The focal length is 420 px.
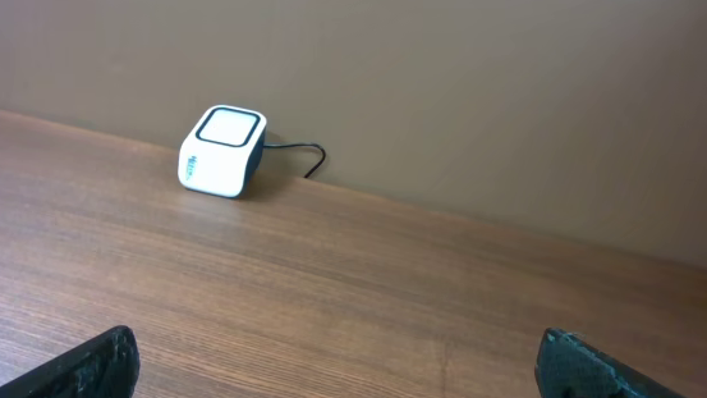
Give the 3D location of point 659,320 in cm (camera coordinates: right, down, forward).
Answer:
(34.8, 13.8, 48.4)

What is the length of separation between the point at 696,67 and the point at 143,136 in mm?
799

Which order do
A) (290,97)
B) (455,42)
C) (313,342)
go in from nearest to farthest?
(313,342) → (455,42) → (290,97)

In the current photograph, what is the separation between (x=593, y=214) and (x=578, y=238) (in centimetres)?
4.5

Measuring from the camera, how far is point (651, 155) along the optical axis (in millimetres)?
590

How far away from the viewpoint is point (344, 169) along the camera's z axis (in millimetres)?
657

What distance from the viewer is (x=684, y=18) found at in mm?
518

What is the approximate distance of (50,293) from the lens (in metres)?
0.335

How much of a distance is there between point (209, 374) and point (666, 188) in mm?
650

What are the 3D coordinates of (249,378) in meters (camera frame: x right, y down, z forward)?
(-0.077, 0.132, 0.303)

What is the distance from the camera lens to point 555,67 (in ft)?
1.829

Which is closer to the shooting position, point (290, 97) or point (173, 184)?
point (173, 184)

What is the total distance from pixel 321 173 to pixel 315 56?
0.585 ft

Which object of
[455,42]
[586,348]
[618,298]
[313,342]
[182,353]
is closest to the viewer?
[586,348]

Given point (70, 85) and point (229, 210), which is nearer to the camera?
point (229, 210)

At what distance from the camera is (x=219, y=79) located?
2.033 feet

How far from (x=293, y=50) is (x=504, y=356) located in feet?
1.535

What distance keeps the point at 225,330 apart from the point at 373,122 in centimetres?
38.2

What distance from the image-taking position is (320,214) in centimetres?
55.2

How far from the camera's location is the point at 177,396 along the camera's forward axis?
27.9cm

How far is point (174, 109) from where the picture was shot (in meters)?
0.648

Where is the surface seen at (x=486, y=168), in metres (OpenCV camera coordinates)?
(0.198, -0.046, 0.627)

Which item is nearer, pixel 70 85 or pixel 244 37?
pixel 244 37
